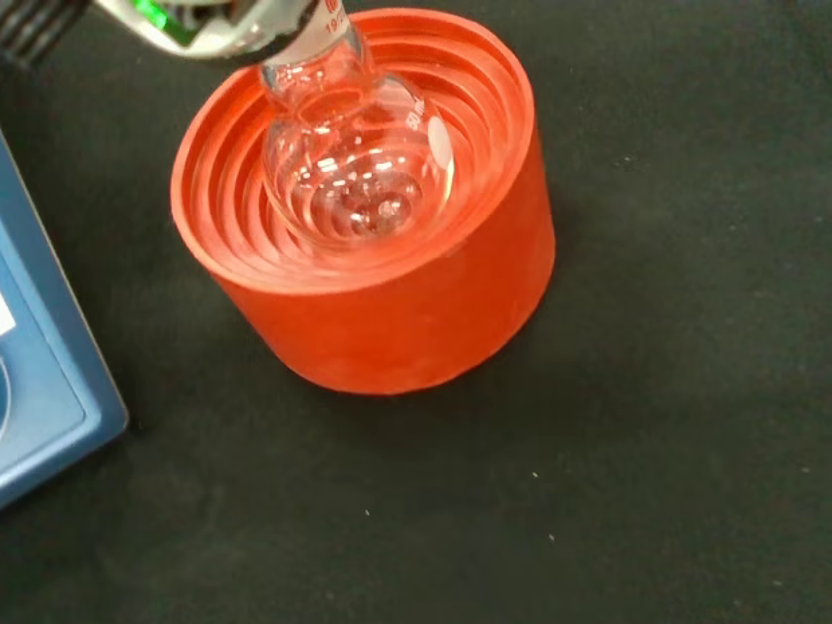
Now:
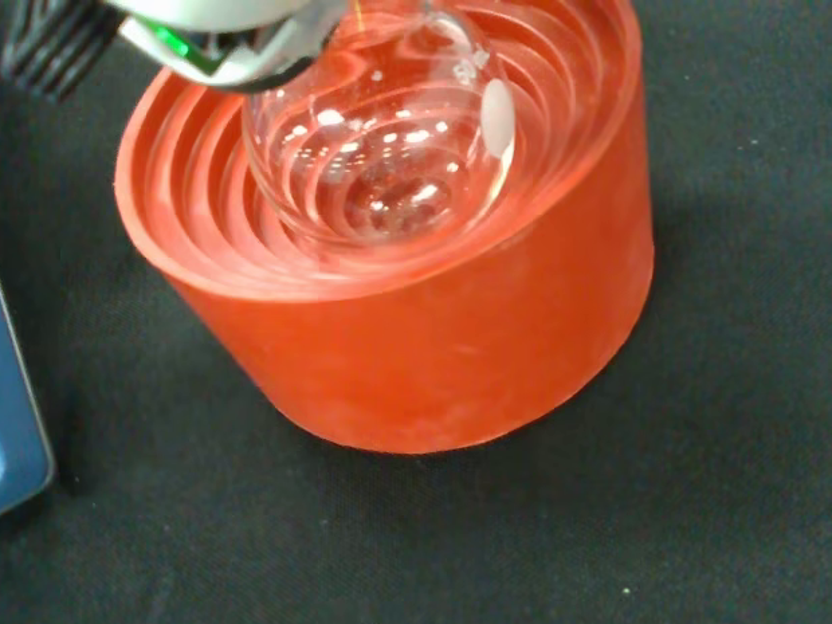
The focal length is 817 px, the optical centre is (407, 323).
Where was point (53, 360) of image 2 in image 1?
[107, 337]
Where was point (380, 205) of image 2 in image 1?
[358, 216]
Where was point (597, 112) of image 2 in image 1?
[507, 157]
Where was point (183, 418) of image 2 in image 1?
[216, 376]
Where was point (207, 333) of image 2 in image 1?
[228, 312]
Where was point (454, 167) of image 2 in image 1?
[411, 188]
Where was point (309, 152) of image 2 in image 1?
[305, 179]
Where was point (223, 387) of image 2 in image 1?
[245, 352]
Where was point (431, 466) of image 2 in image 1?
[403, 402]
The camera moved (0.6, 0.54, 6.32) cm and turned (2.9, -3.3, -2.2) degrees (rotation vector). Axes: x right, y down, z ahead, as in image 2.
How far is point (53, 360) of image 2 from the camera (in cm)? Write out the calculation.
Match in image 1: (107, 337)
Lens distortion: small
With the camera's turn undone = (107, 337) rotated by (-2.9, 3.3, 2.2) degrees = (158, 367)
Shift in x = 158 - 53 = 105 px
Pixels from centre = 158 - 407 = -249 px
Depth = (focal length * move right - pixels from centre * move ahead) / shift = (817 * 0.6 - (-249) * 6.32) / 105 = (490.2 - (-1573.68)) / 105 = 2063.88 / 105 = 19.7 cm
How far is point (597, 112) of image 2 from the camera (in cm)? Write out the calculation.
Match in image 1: (507, 157)
Lens distortion: small
With the camera's turn undone = (507, 157) rotated by (-2.9, 3.3, 2.2) degrees = (560, 203)
Shift in y = 203 - 112 = 91 px
Pixels from centre = 203 - 323 = -120 px
Depth = (focal length * move down - pixels from centre * move ahead) / shift = (817 * 0.54 - (-120) * 6.32) / 91 = (441.18 - (-758.4)) / 91 = 1199.58 / 91 = 13.2 cm
